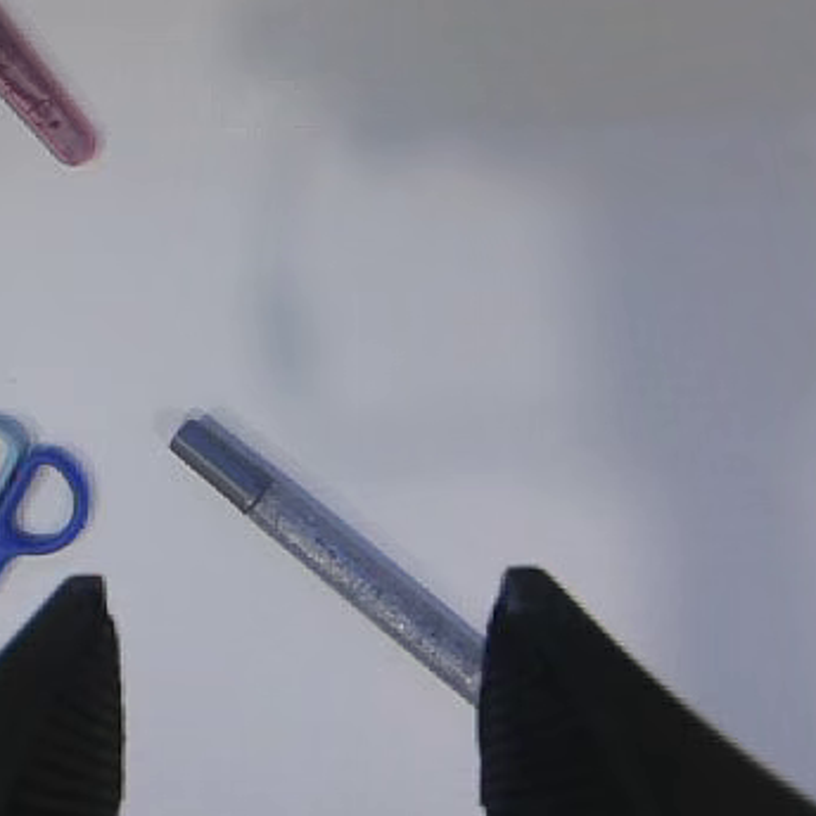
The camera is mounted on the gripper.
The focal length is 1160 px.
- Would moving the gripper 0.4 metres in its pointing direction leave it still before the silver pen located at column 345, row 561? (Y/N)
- N.
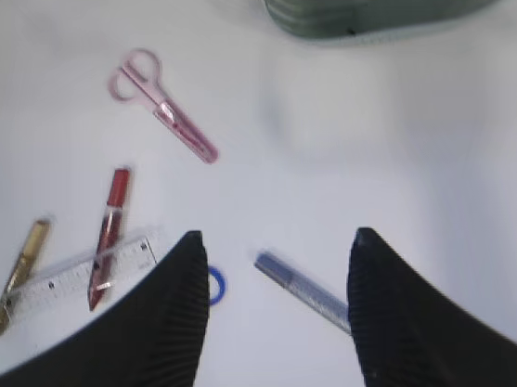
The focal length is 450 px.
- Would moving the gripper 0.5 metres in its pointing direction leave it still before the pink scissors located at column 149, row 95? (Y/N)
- N.
